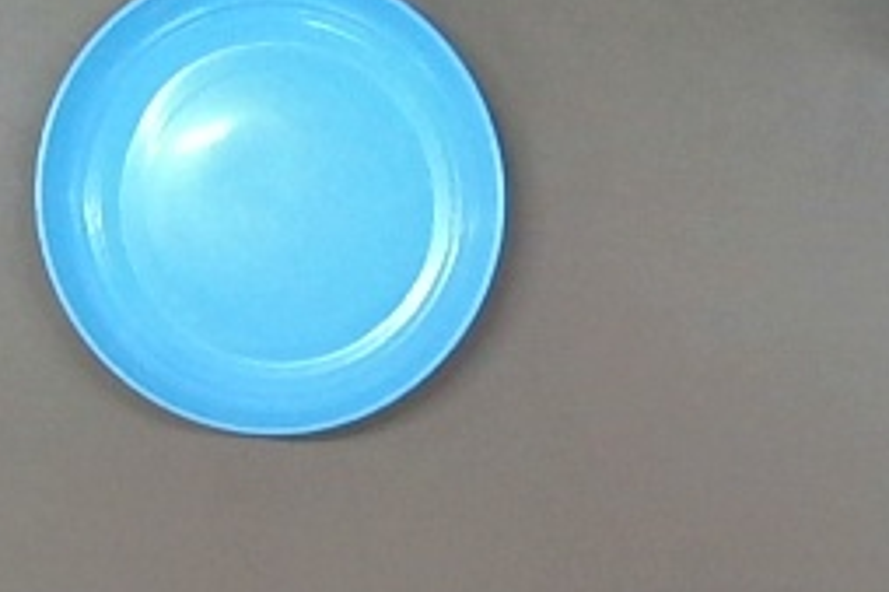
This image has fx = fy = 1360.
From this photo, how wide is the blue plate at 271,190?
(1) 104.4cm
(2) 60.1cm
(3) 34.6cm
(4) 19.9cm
4
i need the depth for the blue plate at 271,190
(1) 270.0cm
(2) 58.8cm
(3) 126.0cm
2
